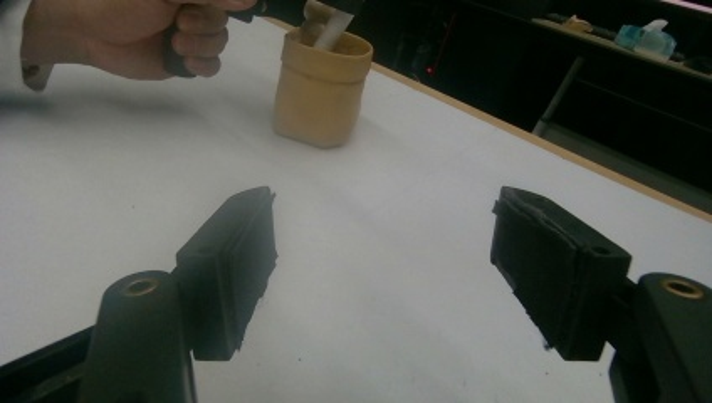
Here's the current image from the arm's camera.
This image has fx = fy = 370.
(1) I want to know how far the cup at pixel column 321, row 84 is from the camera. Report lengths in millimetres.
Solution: It's 263 millimetres away.
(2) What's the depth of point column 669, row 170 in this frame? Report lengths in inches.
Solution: 54.9 inches, roughly.
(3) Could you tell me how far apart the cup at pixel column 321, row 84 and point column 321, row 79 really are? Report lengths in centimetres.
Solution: Best guess: 0.4 centimetres.
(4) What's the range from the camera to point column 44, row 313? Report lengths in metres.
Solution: 0.142 metres, roughly.
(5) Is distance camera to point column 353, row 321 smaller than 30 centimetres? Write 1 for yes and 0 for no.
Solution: 1
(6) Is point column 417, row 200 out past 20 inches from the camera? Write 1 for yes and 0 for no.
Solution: 0
